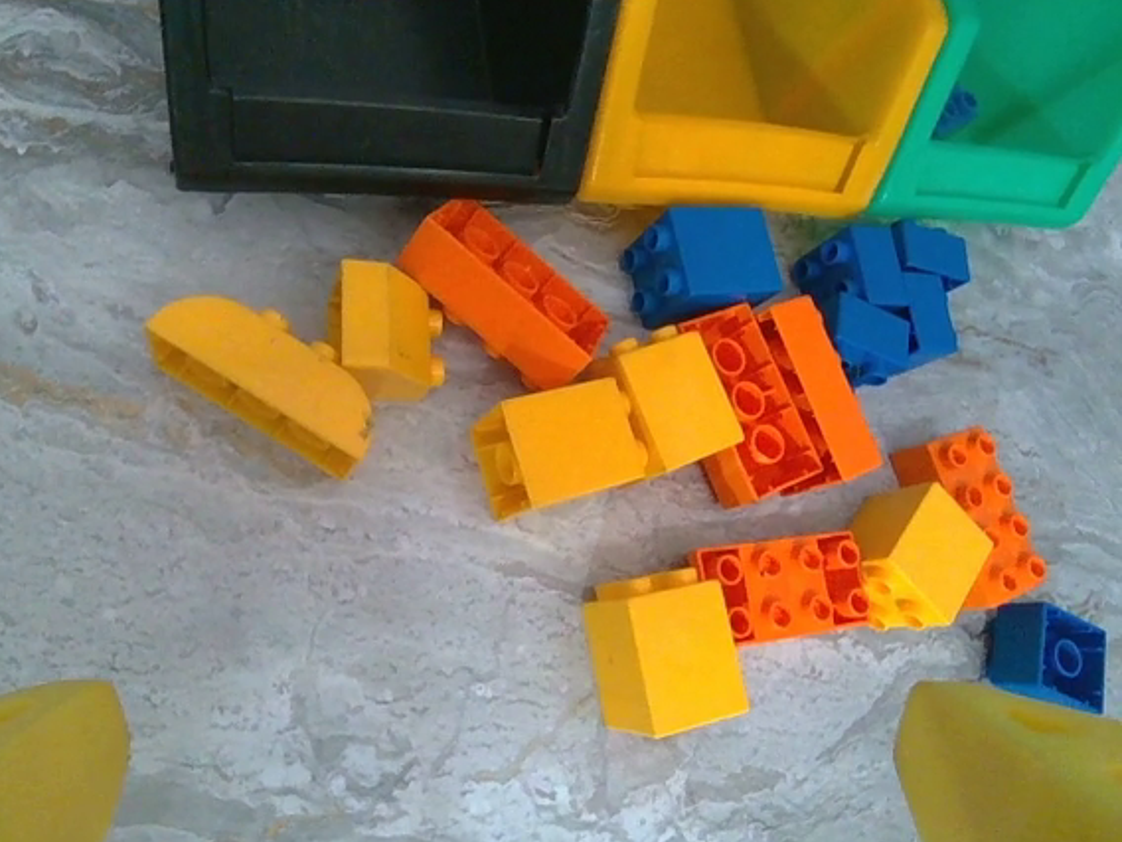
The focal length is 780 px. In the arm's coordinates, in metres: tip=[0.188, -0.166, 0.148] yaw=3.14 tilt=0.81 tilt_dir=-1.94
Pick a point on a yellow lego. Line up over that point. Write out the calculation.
Yellow lego: at (662, 651)
Going straight down, the gripper lands at: (340, 697)
Gap right in the image ~ 0.085 m
Gap up in the image ~ 0.012 m
Image right, in the arm's axes = (cos(yaw), sin(yaw)) = (cos(3.14), sin(3.14)) = (-1.000, 0.002)
Image up, in the arm's axes = (-sin(yaw), cos(yaw)) = (-0.002, -1.000)
Move = gap right * image right + gap up * image up = 0.085 * (-1.000, 0.002) + 0.012 * (-0.002, -1.000) = (-0.085, -0.012) m
Goal = tip + move = (0.188, -0.166) + (-0.085, -0.012) = (0.103, -0.178) m
Length of the move = sqrt((-0.085)**2 + (-0.012)**2) = 0.086 m
Lined up before the move (within 0.02 m)? 0.086 >= 0.02, so no
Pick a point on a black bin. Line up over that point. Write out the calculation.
Black bin: at (372, 58)
Going straight down, the gripper lands at: (340, 697)
Gap right in the image ~ -0.002 m
Gap up in the image ~ 0.209 m
Image right, in the arm's axes = (cos(yaw), sin(yaw)) = (cos(3.14), sin(3.14)) = (-1.000, 0.002)
Image up, in the arm's axes = (-sin(yaw), cos(yaw)) = (-0.002, -1.000)
Move = gap right * image right + gap up * image up = -0.002 * (-1.000, 0.002) + 0.209 * (-0.002, -1.000) = (0.002, -0.209) m
Goal = tip + move = (0.188, -0.166) + (0.002, -0.209) = (0.190, -0.375) m
Length of the move = sqrt(0.002**2 + (-0.209)**2) = 0.209 m
Lined up before the move (within 0.02 m)? 0.209 >= 0.02, so no
